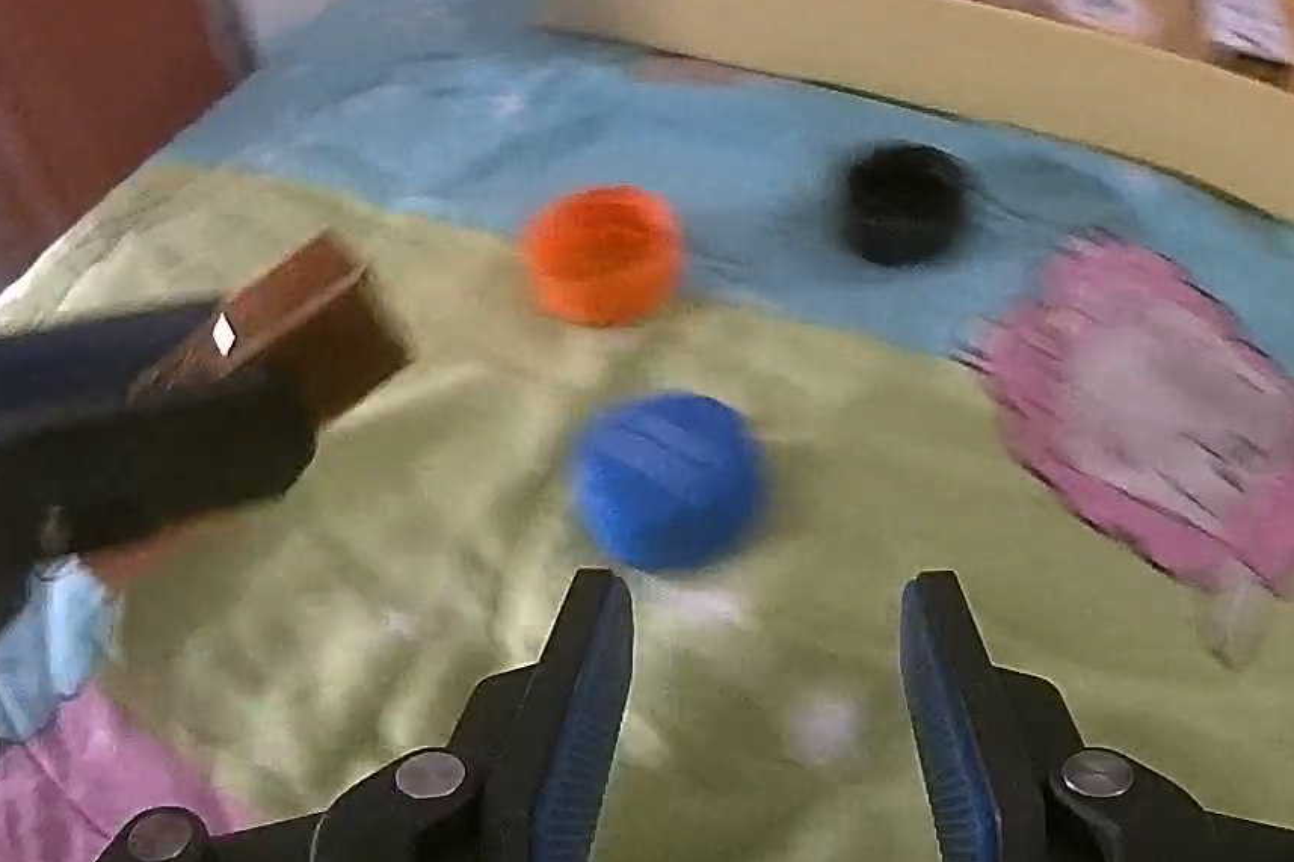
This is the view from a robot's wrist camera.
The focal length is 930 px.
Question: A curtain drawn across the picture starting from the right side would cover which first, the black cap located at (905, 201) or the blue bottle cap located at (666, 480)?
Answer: the black cap

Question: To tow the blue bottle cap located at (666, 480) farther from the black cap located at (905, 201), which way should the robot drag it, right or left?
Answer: left

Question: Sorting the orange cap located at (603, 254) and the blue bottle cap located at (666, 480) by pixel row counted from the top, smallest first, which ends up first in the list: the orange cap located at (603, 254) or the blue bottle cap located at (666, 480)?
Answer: the orange cap

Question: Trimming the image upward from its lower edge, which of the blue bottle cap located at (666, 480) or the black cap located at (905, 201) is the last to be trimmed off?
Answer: the black cap

